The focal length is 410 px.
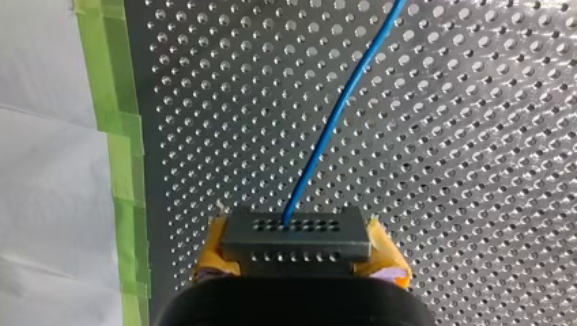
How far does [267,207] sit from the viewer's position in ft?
1.46

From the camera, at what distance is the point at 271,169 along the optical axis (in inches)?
16.68

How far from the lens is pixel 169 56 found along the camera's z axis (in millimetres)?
388

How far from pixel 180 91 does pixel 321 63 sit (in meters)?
0.14

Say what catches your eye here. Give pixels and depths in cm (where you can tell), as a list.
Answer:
- connector (295,235)
- table (476,169): 38.4 cm
- blue cable (334,120)

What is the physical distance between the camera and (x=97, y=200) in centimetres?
49.0

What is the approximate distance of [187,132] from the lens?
42.2 centimetres

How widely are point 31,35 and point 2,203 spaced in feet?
0.81

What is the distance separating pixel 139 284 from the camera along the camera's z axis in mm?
538

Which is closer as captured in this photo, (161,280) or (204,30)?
(204,30)

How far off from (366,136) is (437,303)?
8.62 inches

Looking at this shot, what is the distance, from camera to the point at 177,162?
0.44m

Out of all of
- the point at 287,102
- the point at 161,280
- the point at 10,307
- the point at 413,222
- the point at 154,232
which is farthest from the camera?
the point at 10,307

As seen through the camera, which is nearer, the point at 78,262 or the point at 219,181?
the point at 219,181

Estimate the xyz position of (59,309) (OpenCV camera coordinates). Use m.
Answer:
(-0.340, 0.198, 0.605)

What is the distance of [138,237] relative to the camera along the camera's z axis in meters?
0.50

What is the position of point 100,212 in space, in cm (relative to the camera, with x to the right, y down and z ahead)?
(-23.0, 4.6, 49.7)

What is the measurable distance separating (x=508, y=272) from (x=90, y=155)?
46.8 centimetres
